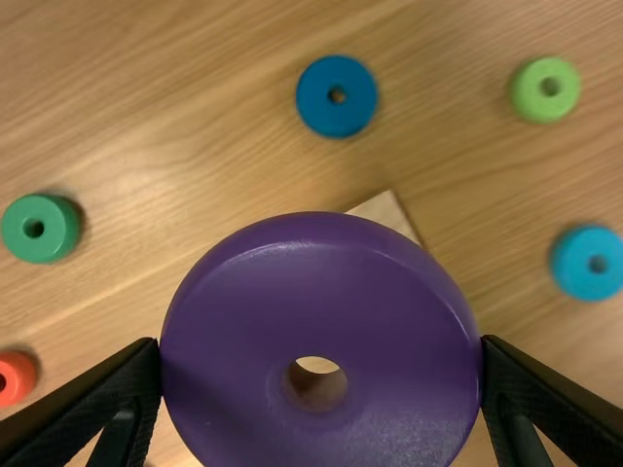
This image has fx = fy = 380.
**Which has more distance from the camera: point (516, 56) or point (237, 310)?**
Point (516, 56)

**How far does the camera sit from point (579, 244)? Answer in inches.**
Around 12.0 in

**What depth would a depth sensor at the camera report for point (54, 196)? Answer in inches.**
Around 12.6 in

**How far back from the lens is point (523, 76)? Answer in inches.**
Around 12.1 in

